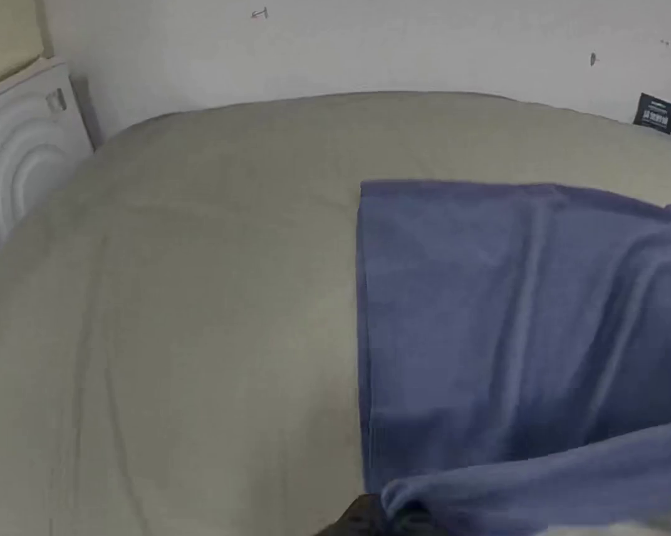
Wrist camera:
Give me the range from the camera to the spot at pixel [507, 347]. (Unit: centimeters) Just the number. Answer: 22.6
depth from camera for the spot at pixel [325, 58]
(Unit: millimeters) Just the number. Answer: 940
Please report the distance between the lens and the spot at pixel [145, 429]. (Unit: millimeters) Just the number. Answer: 213
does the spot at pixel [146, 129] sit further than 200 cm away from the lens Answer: no
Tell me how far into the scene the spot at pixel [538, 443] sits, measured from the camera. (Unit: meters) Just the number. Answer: 0.174
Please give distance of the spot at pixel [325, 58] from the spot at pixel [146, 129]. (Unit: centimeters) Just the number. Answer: 52.4
